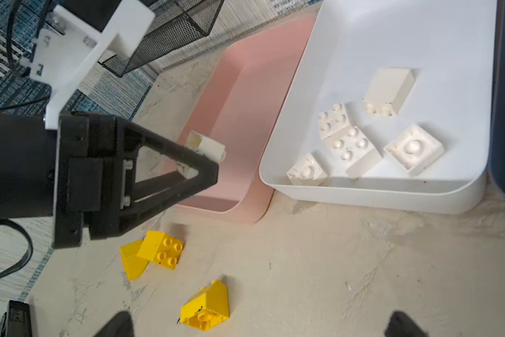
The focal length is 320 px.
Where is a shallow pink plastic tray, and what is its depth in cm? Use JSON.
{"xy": [242, 98], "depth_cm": 48.3}
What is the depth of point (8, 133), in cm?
16.9
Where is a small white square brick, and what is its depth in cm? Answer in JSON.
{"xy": [414, 149], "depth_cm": 25.4}
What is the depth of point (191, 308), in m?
0.281
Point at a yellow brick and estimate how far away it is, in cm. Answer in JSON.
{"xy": [205, 311], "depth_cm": 27.9}
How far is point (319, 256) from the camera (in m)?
0.267
